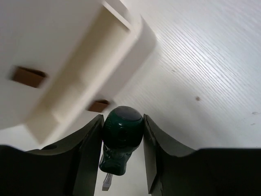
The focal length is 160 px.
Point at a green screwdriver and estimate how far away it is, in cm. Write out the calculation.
Position in the image: (121, 135)
Endpoints: (103, 171), (133, 109)
Size in the image = √((133 - 103)² + (171 - 109)²) = 69 px
Real size ≈ 5.7 cm
Distance from the camera = focal length · real size / size in the image = 160 · 5.7 / 69 = 13.2 cm
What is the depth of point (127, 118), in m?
0.126
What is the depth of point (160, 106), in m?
0.264
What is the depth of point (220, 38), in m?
0.224
